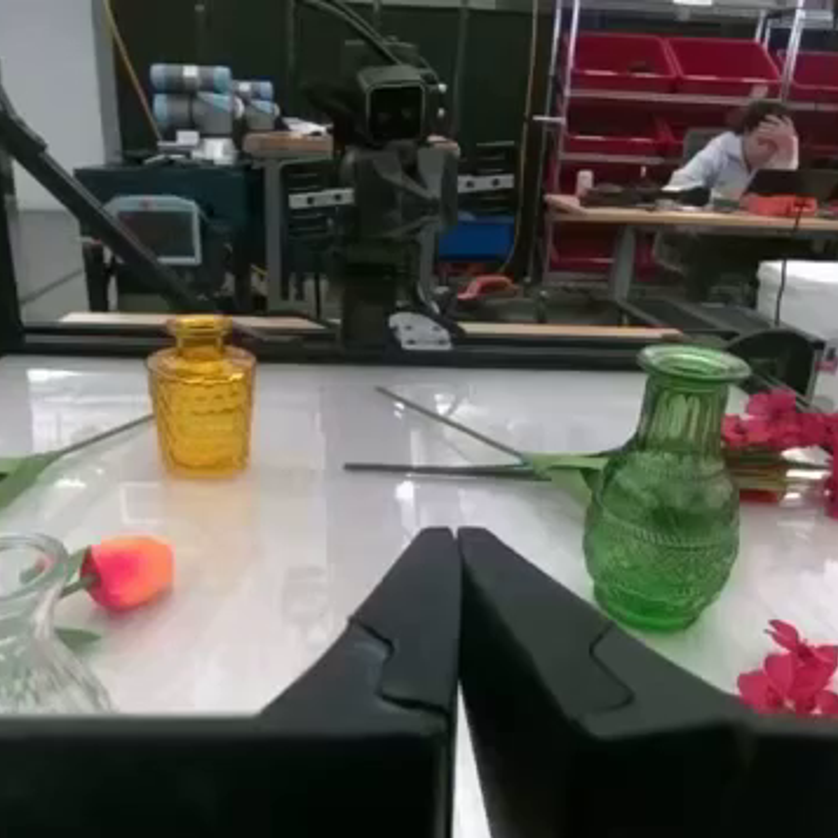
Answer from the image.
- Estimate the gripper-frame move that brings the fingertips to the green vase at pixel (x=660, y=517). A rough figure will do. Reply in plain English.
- Shift 11 centimeters right, 10 centimeters down and 21 centimeters forward.
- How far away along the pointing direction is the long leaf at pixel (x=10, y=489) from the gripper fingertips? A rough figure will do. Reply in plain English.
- 33 centimeters from the fingertips.
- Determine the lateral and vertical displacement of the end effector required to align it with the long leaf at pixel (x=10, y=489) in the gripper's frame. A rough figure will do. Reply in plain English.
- In the tool frame, pointing the fingers straight at the long leaf at pixel (x=10, y=489) calls for a shift of 24 centimeters left and 14 centimeters down.
